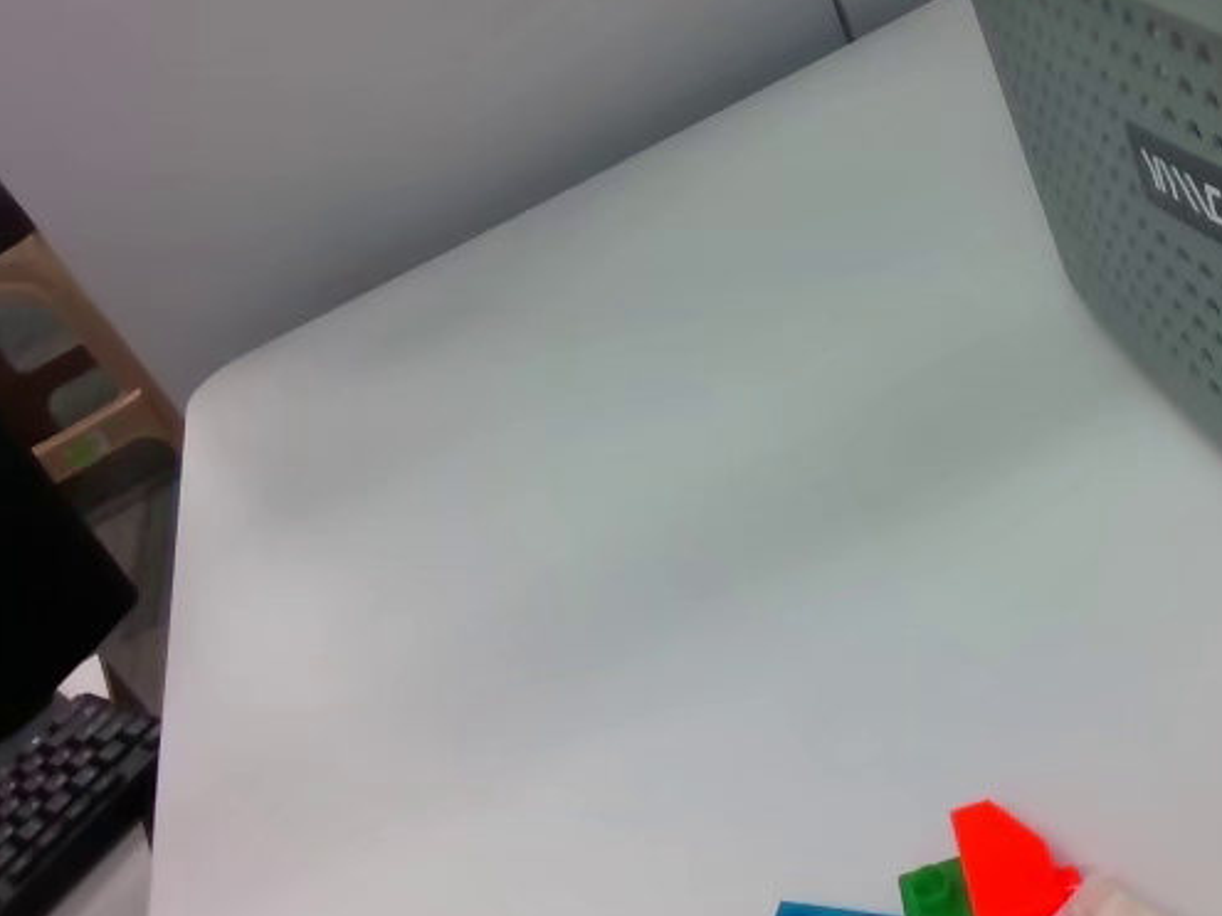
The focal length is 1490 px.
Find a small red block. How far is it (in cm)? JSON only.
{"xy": [1015, 885], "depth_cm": 31.6}
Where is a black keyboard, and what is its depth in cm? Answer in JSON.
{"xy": [72, 786], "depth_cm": 81.6}
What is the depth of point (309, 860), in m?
0.43
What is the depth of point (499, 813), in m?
0.41
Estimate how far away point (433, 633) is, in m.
0.49
